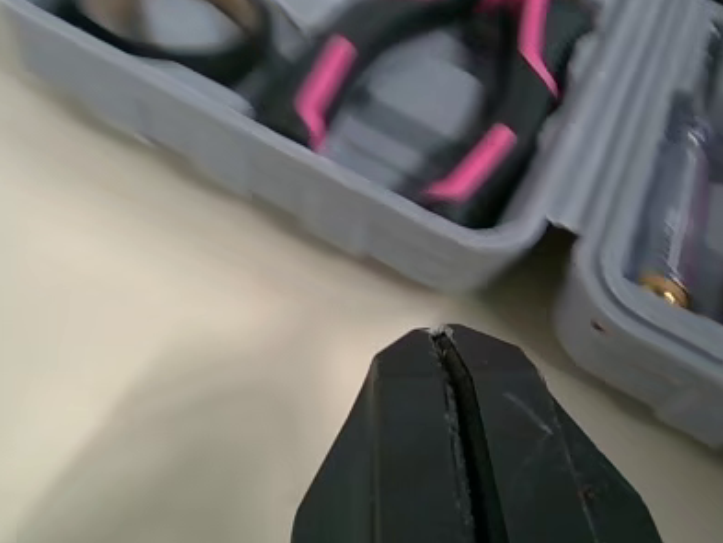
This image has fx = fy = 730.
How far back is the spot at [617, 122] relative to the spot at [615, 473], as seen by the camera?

approximately 90 millimetres

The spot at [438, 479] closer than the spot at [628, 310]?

yes

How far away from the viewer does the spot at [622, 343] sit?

approximately 121 millimetres

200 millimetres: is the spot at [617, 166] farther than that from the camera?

no

